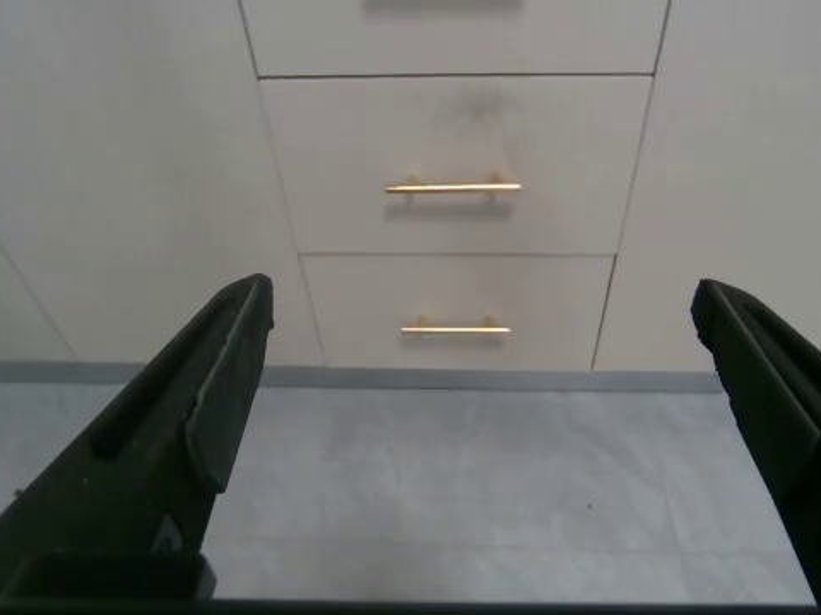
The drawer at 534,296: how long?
approx. 38.6 centimetres
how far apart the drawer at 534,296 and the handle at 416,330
approx. 16.3 centimetres
